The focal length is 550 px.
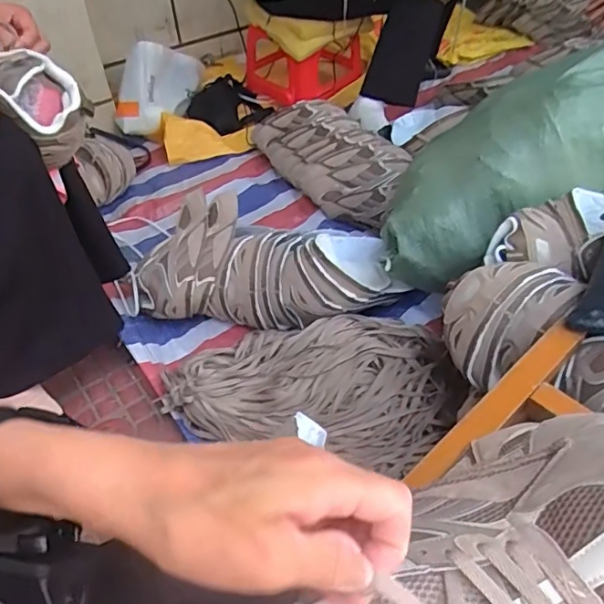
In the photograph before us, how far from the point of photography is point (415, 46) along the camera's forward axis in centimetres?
162.3

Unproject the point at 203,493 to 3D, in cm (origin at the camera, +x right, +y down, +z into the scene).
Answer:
(-3.6, 7.1, 20.3)

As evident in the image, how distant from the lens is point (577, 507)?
26.7cm

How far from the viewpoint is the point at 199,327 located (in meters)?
1.076

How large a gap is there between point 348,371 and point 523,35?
1.900 meters

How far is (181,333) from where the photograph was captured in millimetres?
1073

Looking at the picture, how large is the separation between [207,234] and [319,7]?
35.68 inches

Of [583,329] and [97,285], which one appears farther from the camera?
[97,285]

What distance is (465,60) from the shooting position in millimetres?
2001

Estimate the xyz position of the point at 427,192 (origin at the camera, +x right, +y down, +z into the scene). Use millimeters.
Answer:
(226, -196, 985)

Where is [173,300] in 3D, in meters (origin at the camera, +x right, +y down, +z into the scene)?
(-0.232, -0.002, 0.990)

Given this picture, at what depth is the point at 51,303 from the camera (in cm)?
78.6

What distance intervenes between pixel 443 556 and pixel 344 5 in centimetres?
159.4

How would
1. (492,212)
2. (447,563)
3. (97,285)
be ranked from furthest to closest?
1. (492,212)
2. (97,285)
3. (447,563)

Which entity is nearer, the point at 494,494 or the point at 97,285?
the point at 494,494

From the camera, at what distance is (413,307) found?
1106mm

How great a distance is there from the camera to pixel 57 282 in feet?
2.524

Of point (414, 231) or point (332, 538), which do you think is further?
point (414, 231)

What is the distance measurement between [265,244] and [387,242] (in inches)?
9.04

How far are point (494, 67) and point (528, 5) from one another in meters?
0.342

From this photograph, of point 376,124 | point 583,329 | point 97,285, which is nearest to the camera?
point 583,329

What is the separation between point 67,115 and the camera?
737mm

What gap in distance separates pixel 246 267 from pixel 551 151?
0.553 m
